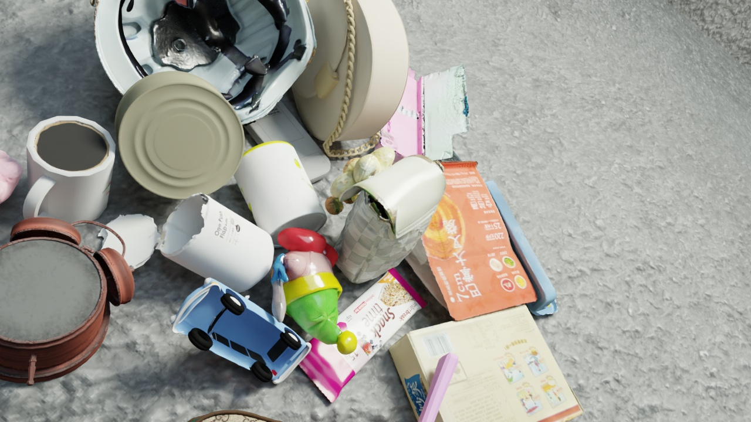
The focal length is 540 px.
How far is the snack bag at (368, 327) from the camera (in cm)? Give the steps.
Endpoints: (406, 280), (311, 381)
Actual size ≈ 16.6 cm
Size in the image = √((406 − 311)² + (381 − 280)²) = 139 px
Distance = focal length × actual size ÷ size in the image = 540 × 16.6 ÷ 139 = 64.5 cm
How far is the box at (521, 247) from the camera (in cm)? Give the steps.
Endpoints: (493, 181), (539, 315)
Actual size ≈ 21.7 cm
Size in the image = √((539 − 493)² + (315 − 181)²) = 142 px
Distance = focal length × actual size ÷ size in the image = 540 × 21.7 ÷ 142 = 82.5 cm
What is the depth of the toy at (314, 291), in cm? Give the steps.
Endpoints: (314, 231), (343, 354)
Actual size ≈ 13.8 cm
Size in the image = √((343 − 314)² + (354 − 231)²) = 126 px
Distance = focal length × actual size ÷ size in the image = 540 × 13.8 ÷ 126 = 59.1 cm
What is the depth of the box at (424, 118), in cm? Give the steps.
Endpoints: (437, 71), (437, 160)
Actual size ≈ 14.8 cm
Size in the image = 160 − 71 = 89 px
Distance = focal length × actual size ÷ size in the image = 540 × 14.8 ÷ 89 = 89.8 cm
